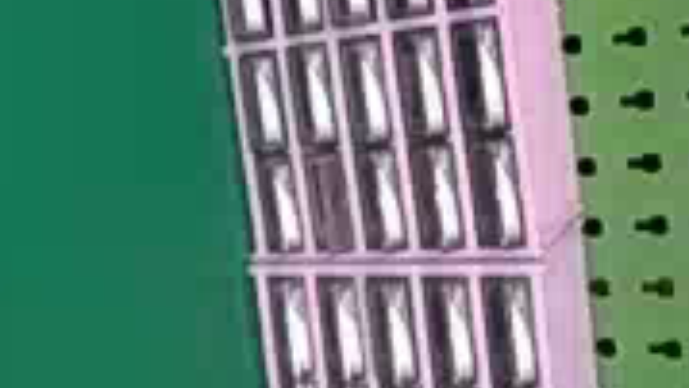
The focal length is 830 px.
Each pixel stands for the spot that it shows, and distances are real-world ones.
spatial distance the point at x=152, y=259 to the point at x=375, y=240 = 0.156 m.
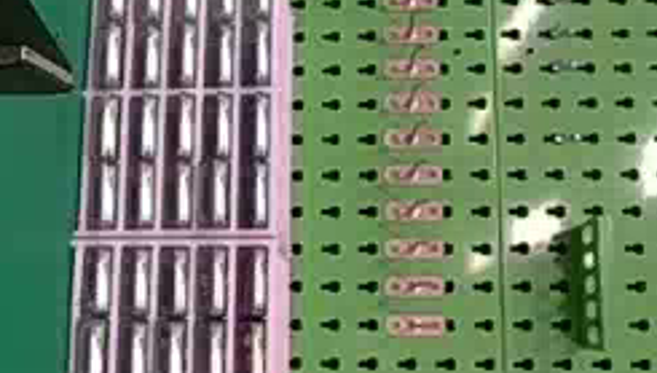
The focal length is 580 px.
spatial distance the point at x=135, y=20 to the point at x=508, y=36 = 0.504 m.
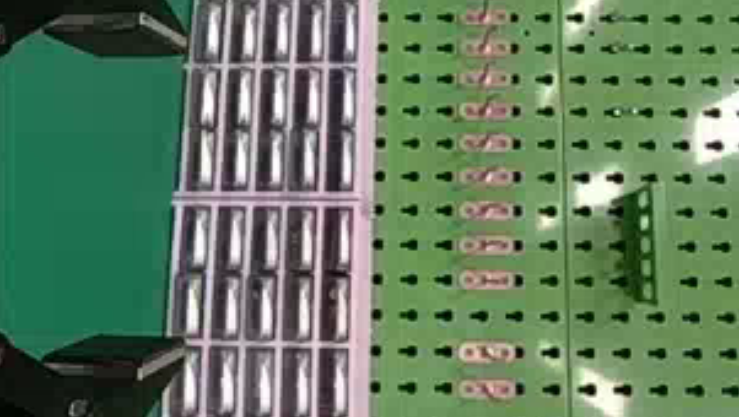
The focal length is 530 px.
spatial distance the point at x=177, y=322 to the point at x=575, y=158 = 0.570 m.
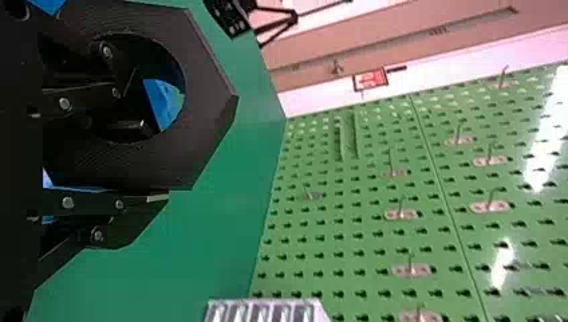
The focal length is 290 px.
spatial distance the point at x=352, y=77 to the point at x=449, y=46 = 0.516 m.
